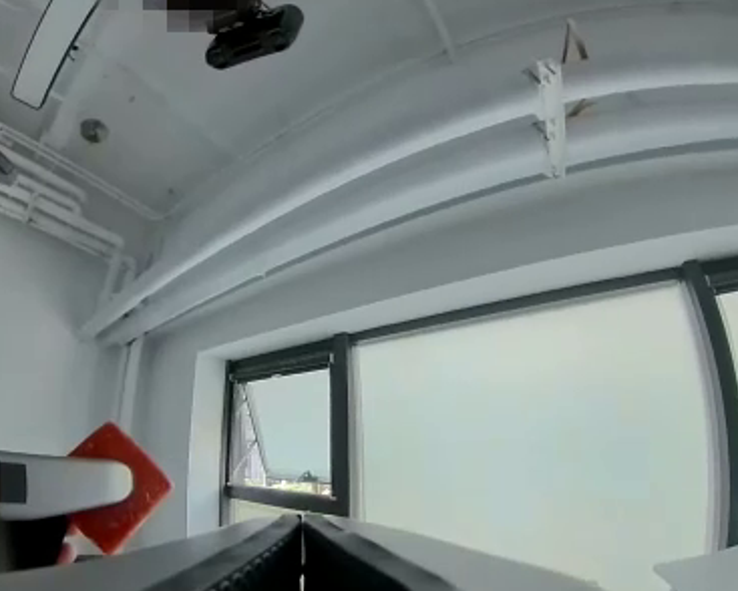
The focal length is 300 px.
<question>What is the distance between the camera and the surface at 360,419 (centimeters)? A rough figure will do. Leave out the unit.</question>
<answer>142</answer>
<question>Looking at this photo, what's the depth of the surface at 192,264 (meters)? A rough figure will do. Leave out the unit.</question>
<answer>1.21</answer>
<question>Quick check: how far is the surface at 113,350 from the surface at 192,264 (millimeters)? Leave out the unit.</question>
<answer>1542</answer>
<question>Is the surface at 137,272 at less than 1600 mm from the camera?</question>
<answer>no</answer>
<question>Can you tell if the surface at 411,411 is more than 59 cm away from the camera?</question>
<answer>yes</answer>
